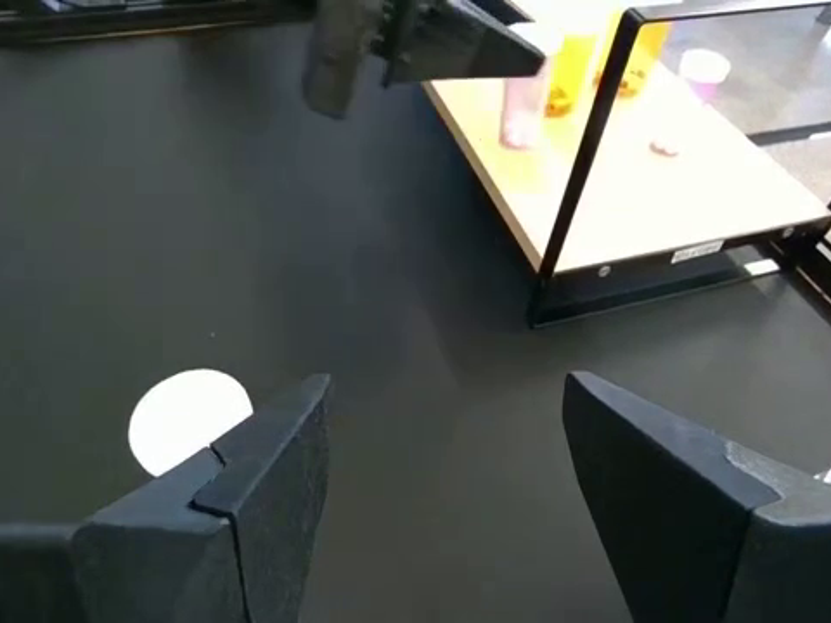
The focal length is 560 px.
Tell me which way, left or right, the TCP should go for the white cap.
left
Robot, how far forward along the gripper's pointing direction is the white cap from your fingertips? (in cm) Round it.
around 15 centimeters
Measure how far the white cap sits above or below the gripper's centerline in the wrist view. (in cm) Round it.
down: 9 centimeters
